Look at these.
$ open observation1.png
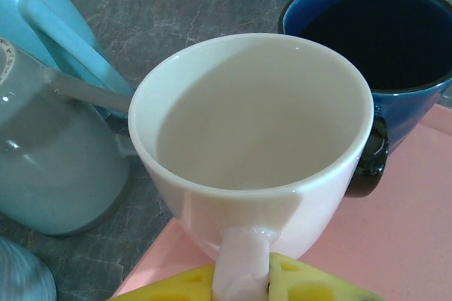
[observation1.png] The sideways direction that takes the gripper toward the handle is right.
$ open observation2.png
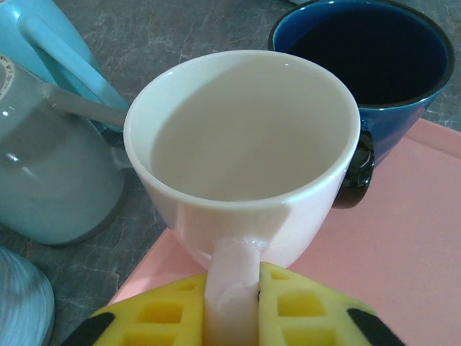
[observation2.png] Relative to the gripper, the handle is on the right.
